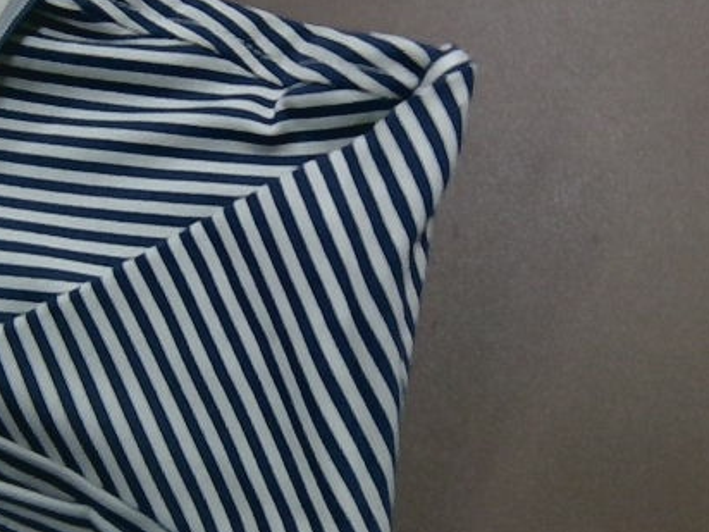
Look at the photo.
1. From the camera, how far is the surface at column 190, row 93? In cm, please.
It's about 21.1 centimetres away.
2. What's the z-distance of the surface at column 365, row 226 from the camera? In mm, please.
That's 186 millimetres.
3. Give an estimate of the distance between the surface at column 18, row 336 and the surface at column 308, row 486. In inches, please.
Around 3.2 inches, point to point.
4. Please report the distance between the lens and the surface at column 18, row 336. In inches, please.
Looks like 7.5 inches.
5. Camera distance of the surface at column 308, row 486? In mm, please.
178 millimetres.
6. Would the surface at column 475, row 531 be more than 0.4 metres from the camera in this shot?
no
